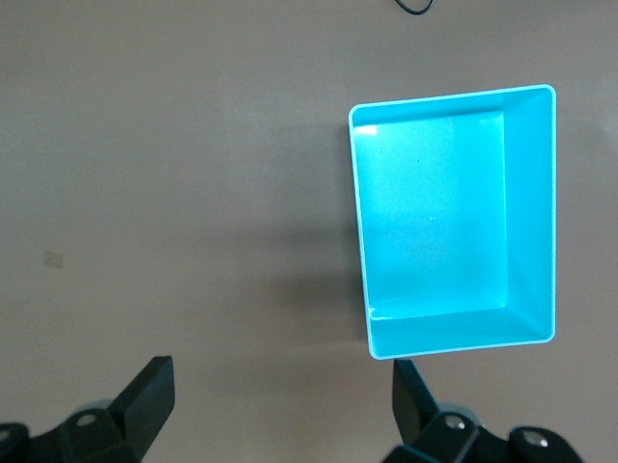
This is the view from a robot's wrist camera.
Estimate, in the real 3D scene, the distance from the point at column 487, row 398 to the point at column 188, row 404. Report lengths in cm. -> The distance is about 48.7 cm.
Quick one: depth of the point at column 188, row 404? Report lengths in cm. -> Around 60.7 cm.
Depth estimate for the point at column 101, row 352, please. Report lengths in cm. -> I'd estimate 59.4 cm.
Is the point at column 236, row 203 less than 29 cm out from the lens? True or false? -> false
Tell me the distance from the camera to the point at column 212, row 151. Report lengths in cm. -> 54.8 cm or so.
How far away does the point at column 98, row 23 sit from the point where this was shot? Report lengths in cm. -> The camera is 52.2 cm from the point at column 98, row 23.
